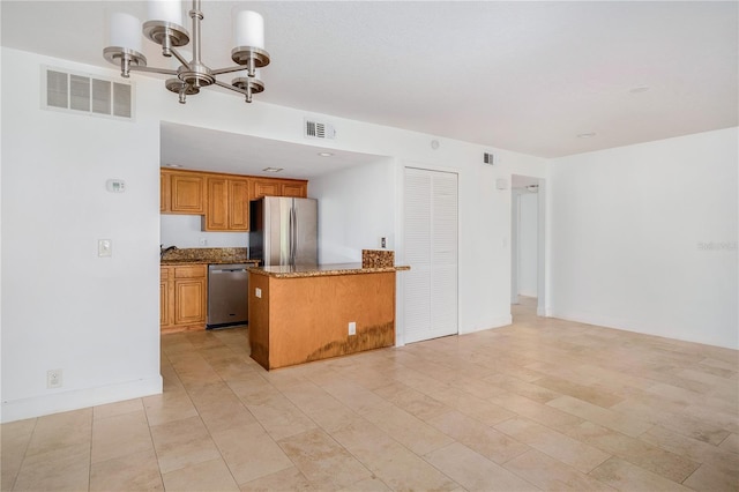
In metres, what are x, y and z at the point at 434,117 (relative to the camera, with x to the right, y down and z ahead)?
(0.66, -1.29, 4.06)

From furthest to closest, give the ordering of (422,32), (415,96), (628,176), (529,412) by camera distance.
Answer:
(628,176) > (415,96) > (529,412) > (422,32)

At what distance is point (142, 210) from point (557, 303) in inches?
223

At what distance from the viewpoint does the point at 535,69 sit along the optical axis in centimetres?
291

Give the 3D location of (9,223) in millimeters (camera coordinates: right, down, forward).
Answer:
(-2370, -148, 2664)

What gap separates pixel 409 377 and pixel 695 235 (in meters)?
3.86

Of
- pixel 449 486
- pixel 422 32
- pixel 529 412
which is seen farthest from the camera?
pixel 529 412

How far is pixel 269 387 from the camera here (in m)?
3.30

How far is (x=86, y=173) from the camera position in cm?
290

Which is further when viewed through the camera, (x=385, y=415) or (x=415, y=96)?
(x=415, y=96)

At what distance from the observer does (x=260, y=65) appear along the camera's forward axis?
1703mm

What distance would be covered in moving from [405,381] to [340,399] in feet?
2.14

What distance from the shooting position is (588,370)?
375cm

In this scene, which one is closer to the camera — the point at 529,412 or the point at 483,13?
the point at 483,13

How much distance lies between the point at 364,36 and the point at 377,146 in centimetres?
196

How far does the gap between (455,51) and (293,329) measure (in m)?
2.72

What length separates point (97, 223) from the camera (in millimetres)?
2936

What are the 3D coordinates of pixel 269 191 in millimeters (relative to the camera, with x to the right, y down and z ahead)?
(-1527, -838, 6180)

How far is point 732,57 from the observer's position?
8.84 feet

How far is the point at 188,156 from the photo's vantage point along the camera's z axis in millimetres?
4504

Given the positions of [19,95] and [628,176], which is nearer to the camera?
[19,95]

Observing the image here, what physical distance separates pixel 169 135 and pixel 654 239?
5.61 metres

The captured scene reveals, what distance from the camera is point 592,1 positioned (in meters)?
2.08
